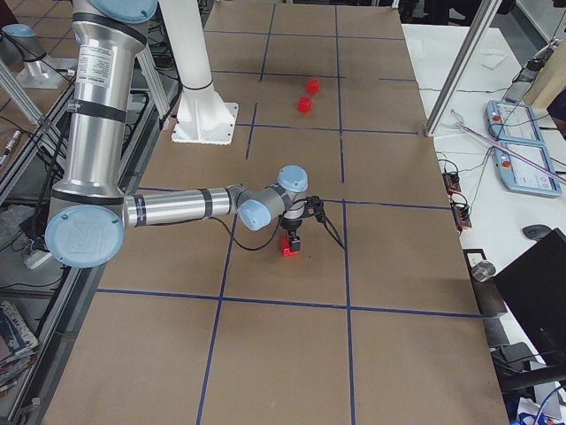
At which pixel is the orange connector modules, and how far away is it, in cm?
(460, 211), 129.3 cm
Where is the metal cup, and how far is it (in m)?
(481, 272), 1.084 m
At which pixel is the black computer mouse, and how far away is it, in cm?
(536, 232), 125.9 cm
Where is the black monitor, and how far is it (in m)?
(533, 289), 0.859 m
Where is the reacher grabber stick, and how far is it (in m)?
(462, 124), 1.648 m
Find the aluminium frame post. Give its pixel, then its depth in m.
(479, 23), 1.050 m
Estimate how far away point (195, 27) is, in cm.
110.2
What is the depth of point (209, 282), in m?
1.054
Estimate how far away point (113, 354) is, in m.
0.932
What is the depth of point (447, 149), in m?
1.549
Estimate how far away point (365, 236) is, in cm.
115.2
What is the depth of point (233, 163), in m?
1.348
